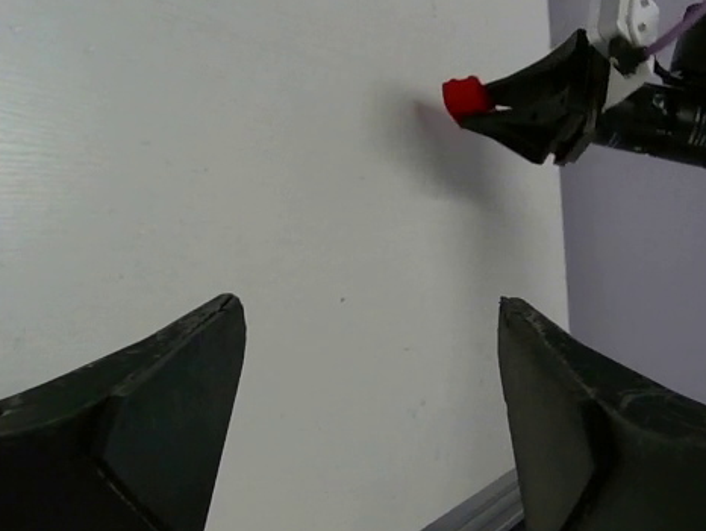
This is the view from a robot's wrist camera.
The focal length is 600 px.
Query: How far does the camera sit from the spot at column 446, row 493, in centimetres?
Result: I'd say 54.4 centimetres.
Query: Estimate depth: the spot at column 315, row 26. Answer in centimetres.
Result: 43.7 centimetres or so.
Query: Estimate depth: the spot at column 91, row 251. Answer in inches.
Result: It's roughly 12.3 inches from the lens.
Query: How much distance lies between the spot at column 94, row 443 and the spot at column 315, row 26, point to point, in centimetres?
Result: Roughly 41.0 centimetres.
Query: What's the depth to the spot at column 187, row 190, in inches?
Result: Approximately 14.0 inches.
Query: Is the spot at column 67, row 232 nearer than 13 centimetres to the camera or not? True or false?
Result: false
